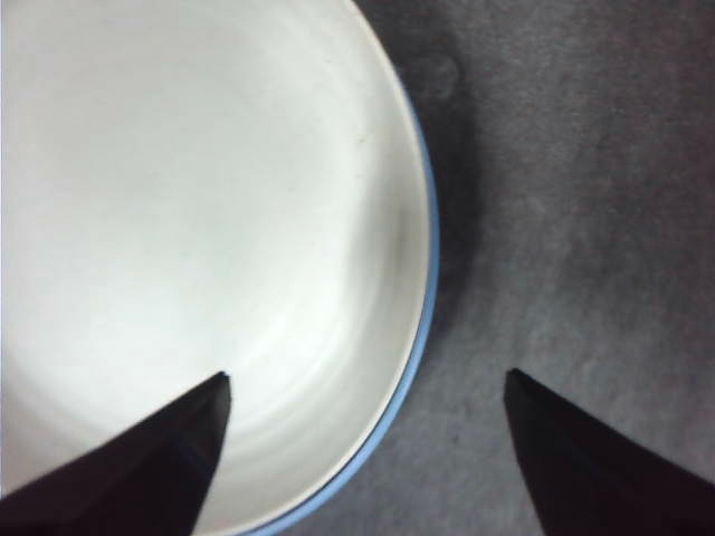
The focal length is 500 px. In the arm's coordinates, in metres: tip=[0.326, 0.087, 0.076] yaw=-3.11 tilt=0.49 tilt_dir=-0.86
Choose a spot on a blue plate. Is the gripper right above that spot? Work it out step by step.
Blue plate: pixel (425, 268)
Going straight down, the gripper lands at: (395, 368)
Error right in the image ≈ 0.009 m
Error up in the image ≈ 0.030 m
Image right, in the arm's axes = (cos(yaw), sin(yaw)) = (cos(-3.11), sin(-3.11)) = (-1.000, -0.032)
Image up, in the arm's axes = (-sin(yaw), cos(yaw)) = (0.032, -1.000)
Move = error right * image right + error up * image up = 0.009 * (-1.000, -0.032) + 0.030 * (0.032, -1.000) = (-0.008, -0.030) m
New position = tip + move = (0.326, 0.087) + (-0.008, -0.030) = (0.318, 0.057) m
Distance to move = sqrt((-0.008)^2 + (-0.030)^2) = 0.031 m
Lined up (within 0.02 m)? 0.031 >= 0.02, so no
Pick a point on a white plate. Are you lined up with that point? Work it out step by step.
White plate: pixel (189, 222)
Going straight down, the gripper lands at: (395, 368)
Error right in the image ≈ -0.085 m
Error up in the image ≈ 0.046 m
Image right, in the arm's axes = (cos(yaw), sin(yaw)) = (cos(-3.11), sin(-3.11)) = (-1.000, -0.032)
Image up, in the arm's axes = (-sin(yaw), cos(yaw)) = (0.032, -1.000)
Move = error right * image right + error up * image up = -0.085 * (-1.000, -0.032) + 0.046 * (0.032, -1.000) = (0.086, -0.043) m
New position = tip + move = (0.326, 0.087) + (0.086, -0.043) = (0.412, 0.044) m
Distance to move = sqrt(0.086^2 + (-0.043)^2) = 0.096 m
Lined up (within 0.02 m)? 0.096 >= 0.02, so no
